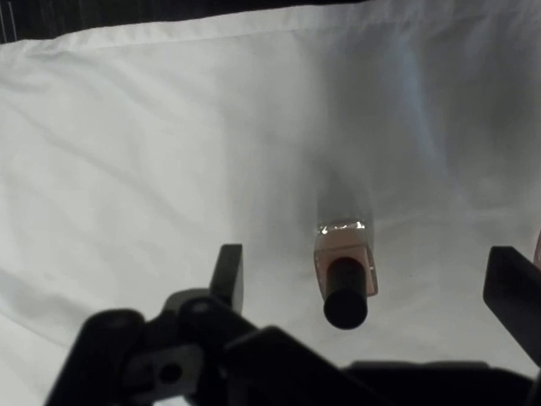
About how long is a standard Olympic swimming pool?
A standard Olympic swimming pool is 50 metres long.

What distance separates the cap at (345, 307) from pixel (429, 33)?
approx. 137 mm

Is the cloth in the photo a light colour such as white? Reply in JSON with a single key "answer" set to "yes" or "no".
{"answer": "yes"}

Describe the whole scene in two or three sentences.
A small glass bottle with a black cap and pinkish-brown contents sits on a slightly wrinkled white cloth. The dark parts of a gripper reach in from the bottom and right of the view, with a jaw on either side of the bottle. Beyond the top edge of the cloth, the background is dark.

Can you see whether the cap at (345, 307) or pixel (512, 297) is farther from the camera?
the cap at (345, 307)

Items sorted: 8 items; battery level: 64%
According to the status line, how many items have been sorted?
8 items

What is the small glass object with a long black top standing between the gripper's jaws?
A bottle of nail polish

